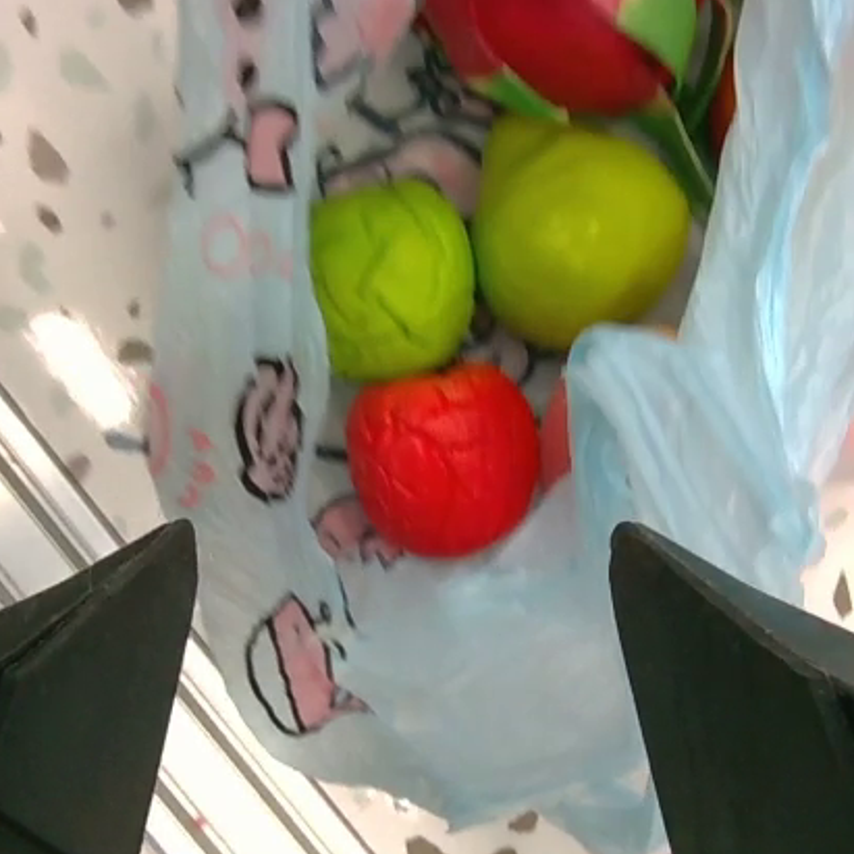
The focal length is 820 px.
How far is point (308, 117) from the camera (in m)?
0.179
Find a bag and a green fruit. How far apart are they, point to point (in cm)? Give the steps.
Bag: at (460, 686), depth ≈ 24.6 cm
Green fruit: at (389, 246), depth ≈ 25.0 cm
Offset in the image plane ≈ 13.5 cm
Depth offset = 25.0 − 24.6 = 0.4 cm
Straight-line distance = √(offset in the image plane² + depth offset²) = √(13.5² + 0.4²) = 13.5 cm
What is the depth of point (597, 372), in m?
0.202
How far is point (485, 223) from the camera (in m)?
0.268
